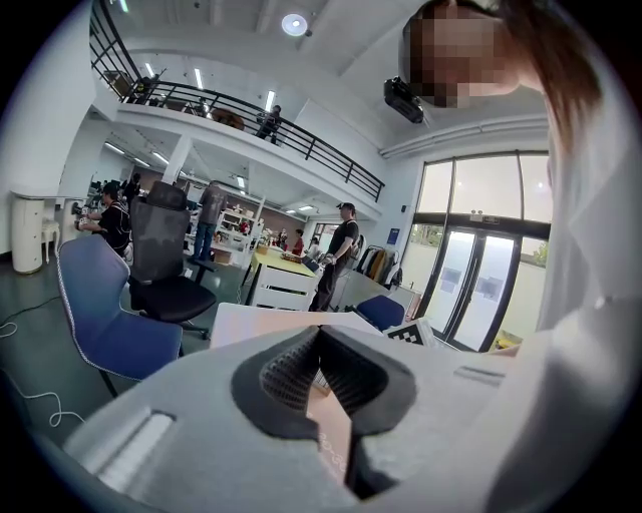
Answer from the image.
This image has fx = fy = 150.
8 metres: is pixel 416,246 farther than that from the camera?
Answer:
No
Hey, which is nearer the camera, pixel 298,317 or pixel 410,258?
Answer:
For pixel 298,317 versus pixel 410,258, closer to the camera is pixel 298,317.
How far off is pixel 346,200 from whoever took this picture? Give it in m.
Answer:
Relative to the camera, pixel 346,200 sits at a depth of 3.91 metres.
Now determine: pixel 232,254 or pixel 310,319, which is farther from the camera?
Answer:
Given pixel 232,254 and pixel 310,319, the farther one from the lens is pixel 232,254.
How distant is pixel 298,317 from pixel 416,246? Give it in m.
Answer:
Pixel 416,246 and pixel 298,317 are 3.87 metres apart.
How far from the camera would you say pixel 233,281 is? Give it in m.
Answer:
Measured from the camera, pixel 233,281 is 2.53 metres away.
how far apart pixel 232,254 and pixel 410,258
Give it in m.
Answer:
The vector from pixel 232,254 to pixel 410,258 has a length of 4.52 metres.
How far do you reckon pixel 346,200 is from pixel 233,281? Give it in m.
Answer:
distance from pixel 346,200 to pixel 233,281 is roughly 3.29 metres
